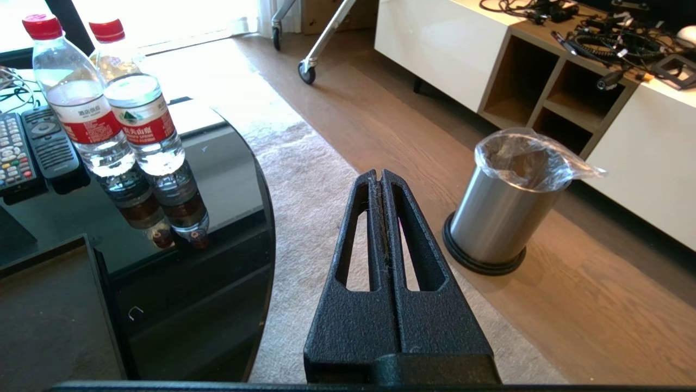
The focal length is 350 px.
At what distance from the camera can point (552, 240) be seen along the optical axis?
1.021 m

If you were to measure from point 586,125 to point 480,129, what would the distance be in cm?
44.6

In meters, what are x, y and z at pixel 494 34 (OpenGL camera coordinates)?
(0.448, 0.520, -1.077)

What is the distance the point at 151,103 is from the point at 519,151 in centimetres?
77.2

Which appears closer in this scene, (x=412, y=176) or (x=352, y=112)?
(x=412, y=176)

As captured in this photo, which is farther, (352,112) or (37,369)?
(352,112)

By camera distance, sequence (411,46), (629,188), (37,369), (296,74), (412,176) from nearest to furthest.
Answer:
1. (37,369)
2. (629,188)
3. (412,176)
4. (411,46)
5. (296,74)

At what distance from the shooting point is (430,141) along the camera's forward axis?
132.1 centimetres

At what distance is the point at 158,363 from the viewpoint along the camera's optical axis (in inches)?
13.30

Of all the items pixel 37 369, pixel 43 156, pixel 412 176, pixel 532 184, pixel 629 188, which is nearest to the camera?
pixel 37 369

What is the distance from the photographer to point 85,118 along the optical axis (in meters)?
0.442

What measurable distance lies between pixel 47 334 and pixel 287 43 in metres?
1.748

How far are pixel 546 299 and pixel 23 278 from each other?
3.314 ft

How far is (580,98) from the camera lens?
3.389 feet

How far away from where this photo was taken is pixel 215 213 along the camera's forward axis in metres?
0.464

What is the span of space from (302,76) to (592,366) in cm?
141.5

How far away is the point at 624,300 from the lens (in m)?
0.901

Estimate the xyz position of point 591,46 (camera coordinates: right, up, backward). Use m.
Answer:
(0.639, 0.414, -0.921)

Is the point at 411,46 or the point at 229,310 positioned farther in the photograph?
the point at 411,46

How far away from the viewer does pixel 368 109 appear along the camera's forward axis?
1446mm

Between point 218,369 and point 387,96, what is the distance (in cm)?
137.3

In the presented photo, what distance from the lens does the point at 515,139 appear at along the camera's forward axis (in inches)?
33.17

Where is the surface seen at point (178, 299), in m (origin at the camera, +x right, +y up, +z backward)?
(-0.184, -0.103, -0.384)
